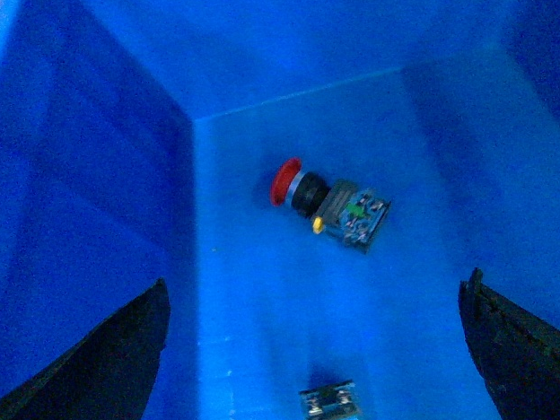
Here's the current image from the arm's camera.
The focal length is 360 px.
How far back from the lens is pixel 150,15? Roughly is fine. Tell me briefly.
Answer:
The distance from the camera to pixel 150,15 is 0.26m.
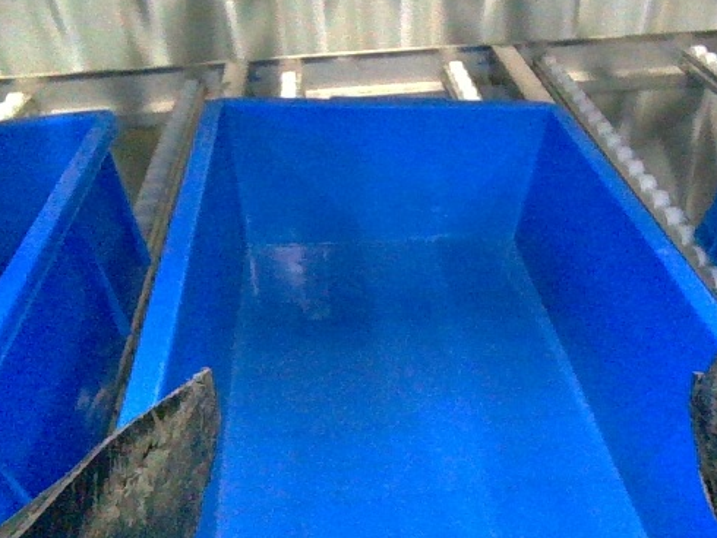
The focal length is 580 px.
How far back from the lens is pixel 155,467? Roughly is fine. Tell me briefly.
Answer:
The distance from the camera to pixel 155,467 is 0.08m.
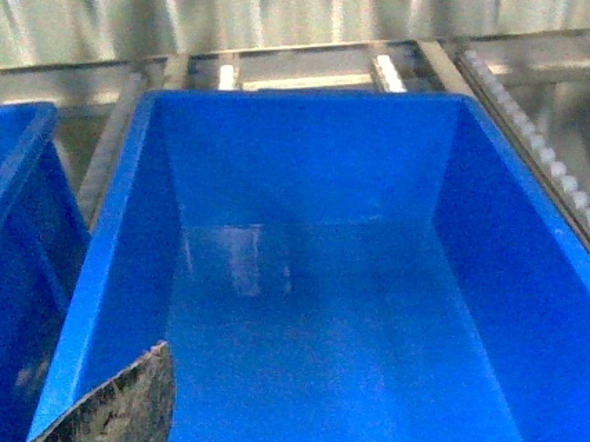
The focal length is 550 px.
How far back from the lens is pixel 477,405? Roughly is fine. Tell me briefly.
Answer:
The distance from the camera to pixel 477,405 is 0.47m.
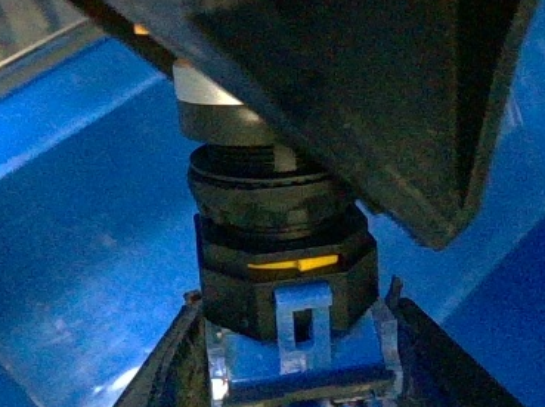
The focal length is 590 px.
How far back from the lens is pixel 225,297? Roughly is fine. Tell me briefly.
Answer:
The distance from the camera to pixel 225,297 is 0.09m.
